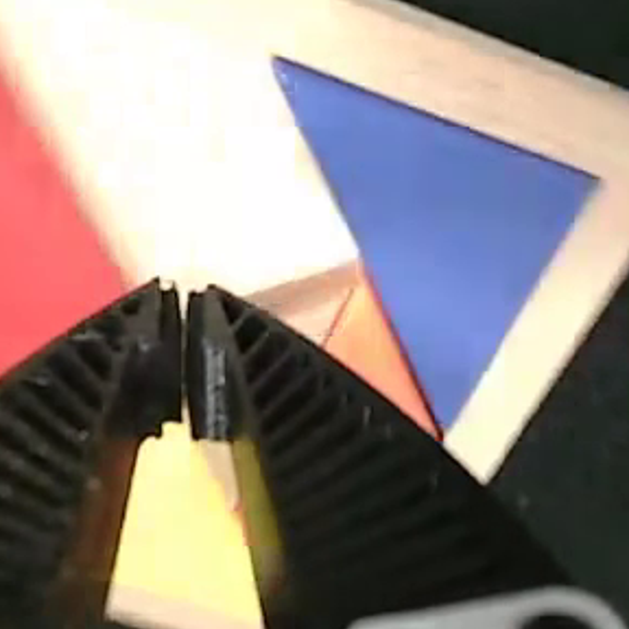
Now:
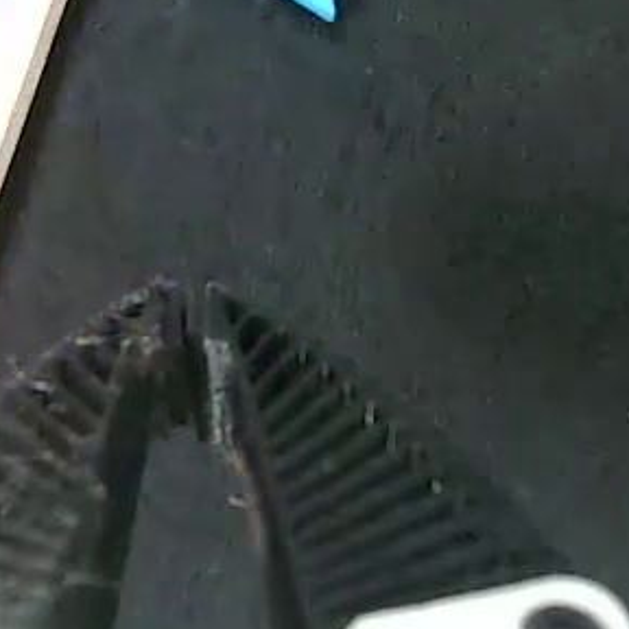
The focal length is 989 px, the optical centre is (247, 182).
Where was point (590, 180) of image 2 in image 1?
out of view
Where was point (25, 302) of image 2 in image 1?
hidden
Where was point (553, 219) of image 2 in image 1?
out of view
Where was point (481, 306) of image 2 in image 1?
out of view
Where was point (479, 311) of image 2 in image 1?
out of view
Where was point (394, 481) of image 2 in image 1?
on the gripper
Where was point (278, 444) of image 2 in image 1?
on the gripper
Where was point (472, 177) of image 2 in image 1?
out of view
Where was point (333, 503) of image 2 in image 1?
on the gripper
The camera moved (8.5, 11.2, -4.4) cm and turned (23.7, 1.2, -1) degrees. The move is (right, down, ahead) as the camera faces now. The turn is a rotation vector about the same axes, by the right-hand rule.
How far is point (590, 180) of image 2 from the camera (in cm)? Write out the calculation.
Same point in image 1: out of view, so can't triangulate
Depth by eye: about 18.0 cm
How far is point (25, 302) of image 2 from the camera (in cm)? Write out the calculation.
Same point in image 1: hidden, so can't triangulate
Depth by eye: about 18.4 cm
